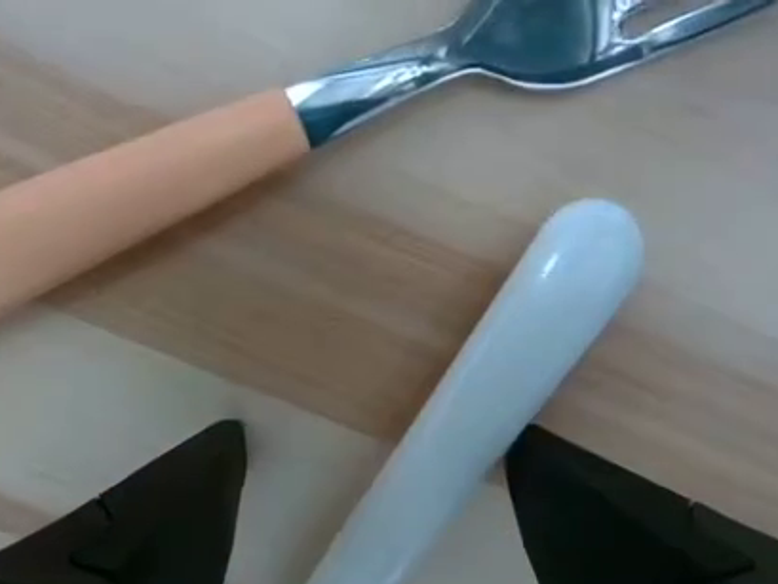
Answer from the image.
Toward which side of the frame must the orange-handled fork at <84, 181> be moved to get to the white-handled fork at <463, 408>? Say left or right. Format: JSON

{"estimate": "right"}

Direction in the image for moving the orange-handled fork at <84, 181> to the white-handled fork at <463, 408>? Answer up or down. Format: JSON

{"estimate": "down"}

